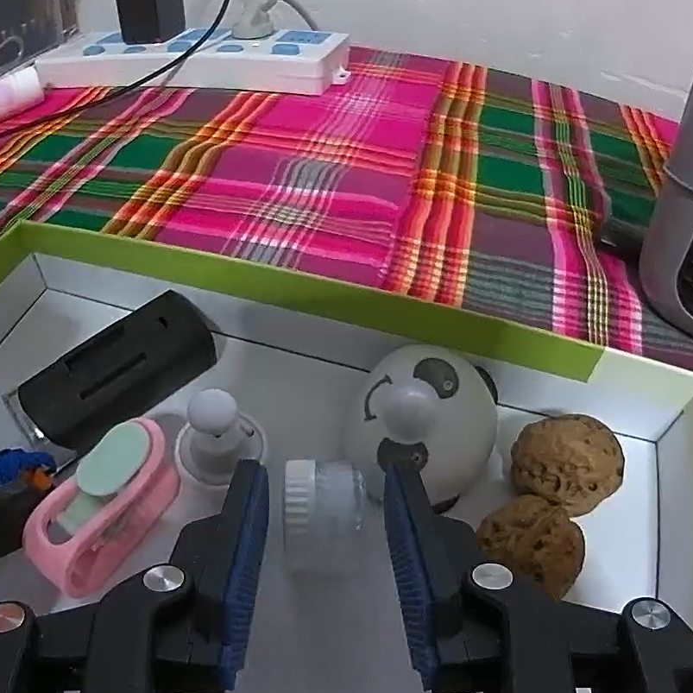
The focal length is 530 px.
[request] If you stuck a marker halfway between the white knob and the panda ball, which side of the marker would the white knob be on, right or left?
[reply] left
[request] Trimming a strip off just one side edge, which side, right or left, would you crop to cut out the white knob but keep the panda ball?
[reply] left
